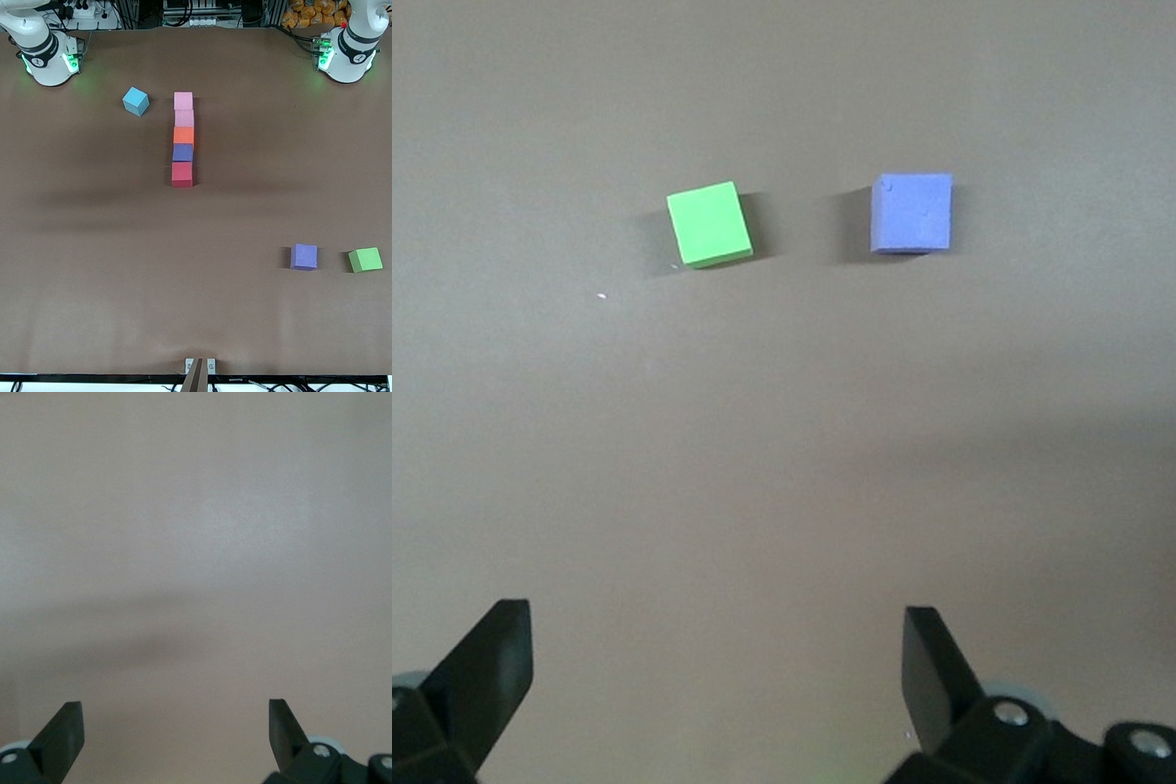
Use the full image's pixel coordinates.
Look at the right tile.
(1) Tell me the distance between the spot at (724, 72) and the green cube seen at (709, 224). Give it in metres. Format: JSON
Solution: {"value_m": 0.158}
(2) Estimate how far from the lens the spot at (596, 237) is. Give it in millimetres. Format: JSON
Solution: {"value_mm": 602}
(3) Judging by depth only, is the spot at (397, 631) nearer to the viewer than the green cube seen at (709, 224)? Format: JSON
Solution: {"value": false}
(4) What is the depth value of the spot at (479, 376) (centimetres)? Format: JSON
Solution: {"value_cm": 61.7}
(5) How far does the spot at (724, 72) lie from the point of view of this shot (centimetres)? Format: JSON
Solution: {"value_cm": 58.5}
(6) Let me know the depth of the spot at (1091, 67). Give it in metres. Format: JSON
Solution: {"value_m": 0.590}
